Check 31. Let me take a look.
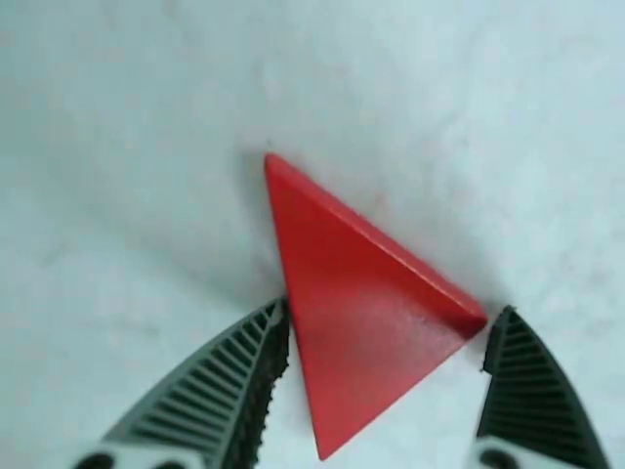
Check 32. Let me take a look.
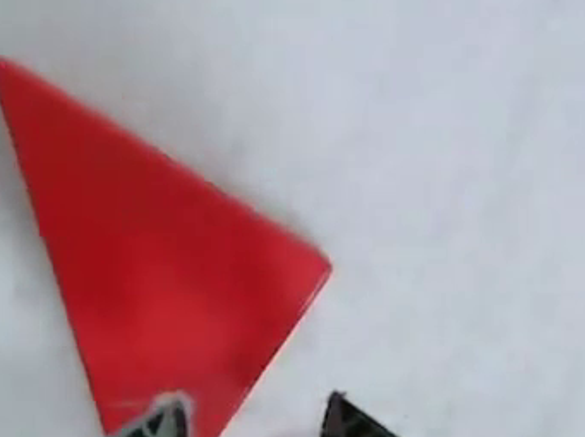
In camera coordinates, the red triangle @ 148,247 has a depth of 0.135 meters.
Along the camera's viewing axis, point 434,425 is 0.154 meters out.
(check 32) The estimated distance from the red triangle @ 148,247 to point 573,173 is 0.078 meters.
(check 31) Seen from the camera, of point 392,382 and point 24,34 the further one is point 392,382.
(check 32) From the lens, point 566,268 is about 0.150 meters away.
